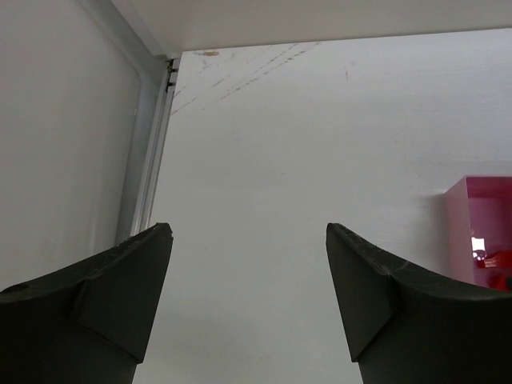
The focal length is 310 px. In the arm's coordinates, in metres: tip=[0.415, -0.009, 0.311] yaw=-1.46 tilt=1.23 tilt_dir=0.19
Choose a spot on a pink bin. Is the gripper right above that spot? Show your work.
Pink bin: at (478, 202)
Going straight down, the gripper lands at: (301, 277)
Gap right in the picture ≈ 0.233 m
Gap up in the picture ≈ 0.087 m
Picture right, in the arm's axes = (cos(yaw), sin(yaw)) = (cos(-1.46), sin(-1.46)) = (0.111, -0.994)
Picture up, in the arm's axes = (-sin(yaw), cos(yaw)) = (0.994, 0.111)
Move = gap right * picture right + gap up * picture up = 0.233 * (0.111, -0.994) + 0.087 * (0.994, 0.111) = (0.112, -0.222) m
Target = tip + move = (0.415, -0.009) + (0.112, -0.222) = (0.527, -0.231) m
Length of the move = sqrt(0.112^2 + (-0.222)^2) = 0.249 m
Lined up (within 0.02 m)? 0.249 >= 0.02, so no
